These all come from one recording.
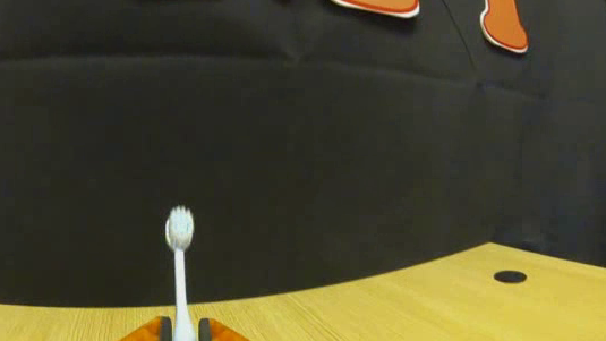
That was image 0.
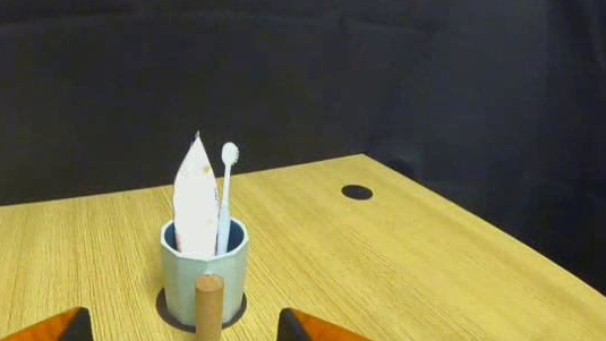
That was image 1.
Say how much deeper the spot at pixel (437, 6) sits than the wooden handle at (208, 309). 40.1 centimeters
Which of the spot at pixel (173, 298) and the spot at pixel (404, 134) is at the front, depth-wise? the spot at pixel (173, 298)
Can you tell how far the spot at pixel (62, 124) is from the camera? 41.1 centimeters
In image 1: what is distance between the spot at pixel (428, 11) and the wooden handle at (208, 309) 71.5 centimeters
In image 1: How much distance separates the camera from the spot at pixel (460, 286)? 43.6 centimeters
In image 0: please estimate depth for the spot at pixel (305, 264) 44.2 centimeters
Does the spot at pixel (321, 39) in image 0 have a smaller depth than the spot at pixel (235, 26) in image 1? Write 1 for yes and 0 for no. 1
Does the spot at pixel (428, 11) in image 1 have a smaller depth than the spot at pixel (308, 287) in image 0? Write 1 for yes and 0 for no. 0
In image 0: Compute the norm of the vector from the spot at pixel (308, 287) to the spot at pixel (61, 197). 32.4 centimeters
